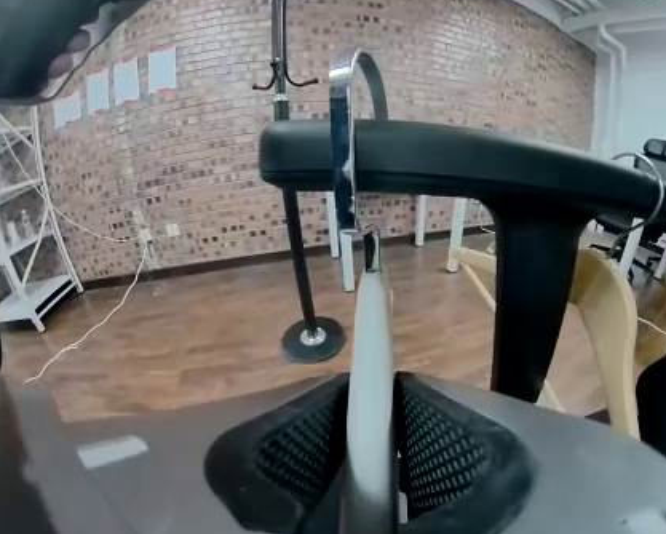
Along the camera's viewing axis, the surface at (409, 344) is 40.2 inches out.
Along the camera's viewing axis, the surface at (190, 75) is 50.4 inches out.
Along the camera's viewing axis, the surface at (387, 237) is 78.6 inches out.
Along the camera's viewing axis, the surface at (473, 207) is 77.9 inches out.
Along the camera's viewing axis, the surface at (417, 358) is 37.1 inches out.
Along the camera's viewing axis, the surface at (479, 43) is 52.3 inches out.
